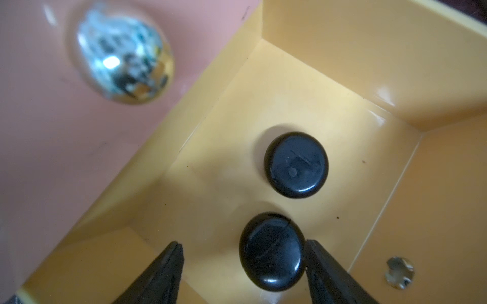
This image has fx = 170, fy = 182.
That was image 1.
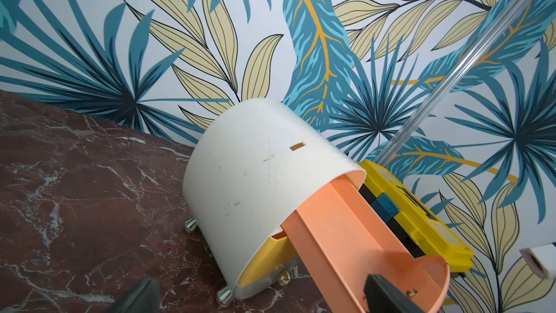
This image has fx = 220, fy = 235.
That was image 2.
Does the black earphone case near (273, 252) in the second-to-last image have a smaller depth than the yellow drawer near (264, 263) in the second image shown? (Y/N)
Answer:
Y.
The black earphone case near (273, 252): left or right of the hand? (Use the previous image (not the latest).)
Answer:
Right.
